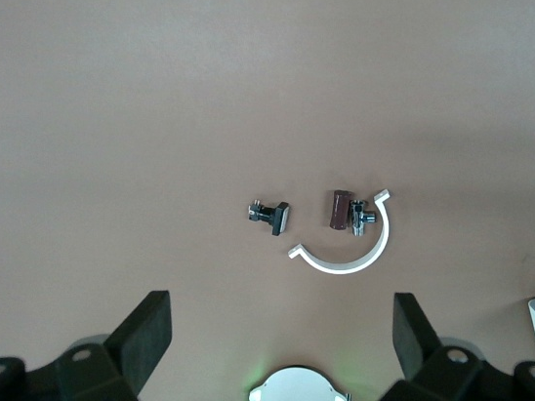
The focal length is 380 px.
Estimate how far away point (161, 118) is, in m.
0.623
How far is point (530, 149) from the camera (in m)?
0.601
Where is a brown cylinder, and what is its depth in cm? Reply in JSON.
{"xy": [343, 196], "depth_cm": 61.4}
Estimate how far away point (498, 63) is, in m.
0.573
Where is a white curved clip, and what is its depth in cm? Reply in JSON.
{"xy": [334, 268], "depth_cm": 65.2}
